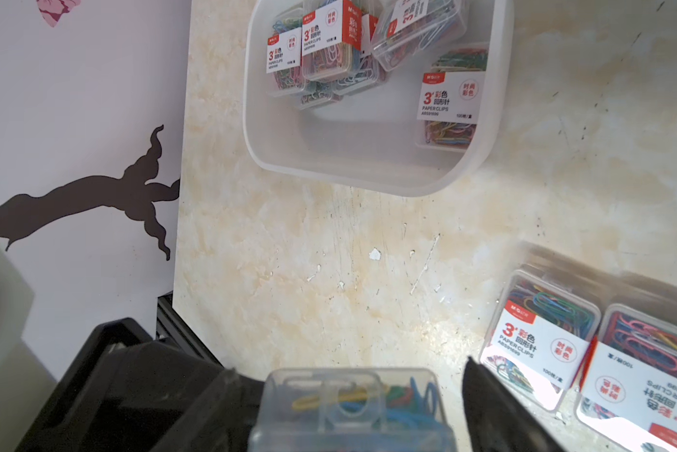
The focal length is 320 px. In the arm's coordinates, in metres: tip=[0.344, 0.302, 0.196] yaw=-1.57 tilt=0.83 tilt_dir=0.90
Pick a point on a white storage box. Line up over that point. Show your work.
White storage box: at (345, 141)
Where the gripper would land: (509, 288)
Gap right in the image ~ -0.158 m
Gap up in the image ~ 0.110 m
Image right, in the arm's axes = (cos(yaw), sin(yaw)) = (cos(-1.57), sin(-1.57)) = (0.001, -1.000)
Image up, in the arm's axes = (-sin(yaw), cos(yaw)) = (1.000, 0.001)
Move = gap right * image right + gap up * image up = -0.158 * (0.001, -1.000) + 0.110 * (1.000, 0.001) = (0.110, 0.158) m
Goal = tip + move = (0.344, 0.302) + (0.110, 0.158) = (0.454, 0.460) m
Distance to move = sqrt(0.110**2 + 0.158**2) = 0.193 m
Lined up to begin with (within 0.02 m)? 0.193 >= 0.02, so no
